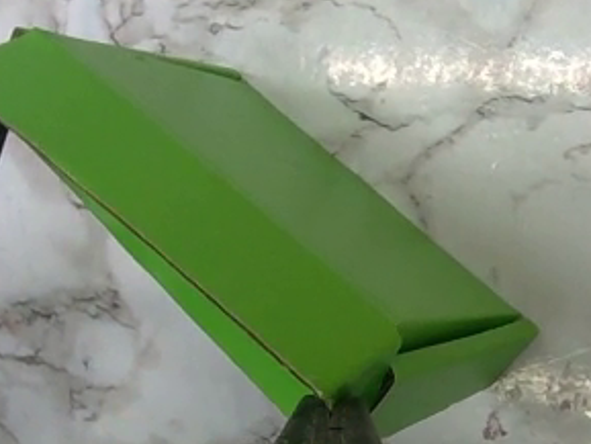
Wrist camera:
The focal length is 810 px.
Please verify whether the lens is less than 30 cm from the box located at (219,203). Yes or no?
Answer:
Yes.
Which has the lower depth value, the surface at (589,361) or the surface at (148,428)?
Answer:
surface at (589,361)
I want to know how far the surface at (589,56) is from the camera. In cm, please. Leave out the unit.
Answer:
20.1
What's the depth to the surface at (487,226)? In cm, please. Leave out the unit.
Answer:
21.8
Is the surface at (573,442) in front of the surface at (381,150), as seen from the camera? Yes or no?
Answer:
Yes.
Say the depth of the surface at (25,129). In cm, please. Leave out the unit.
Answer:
17.8
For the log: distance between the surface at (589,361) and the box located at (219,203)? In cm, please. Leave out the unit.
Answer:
10.8
